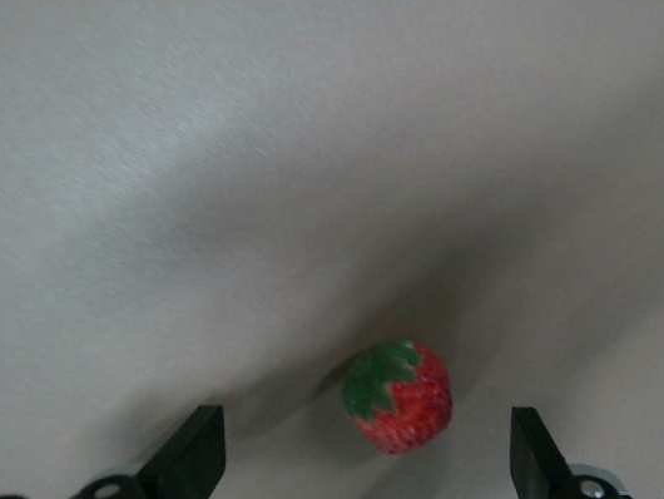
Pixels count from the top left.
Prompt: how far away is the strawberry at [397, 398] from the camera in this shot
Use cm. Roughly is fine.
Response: 14

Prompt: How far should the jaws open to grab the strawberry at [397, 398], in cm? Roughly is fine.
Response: 3

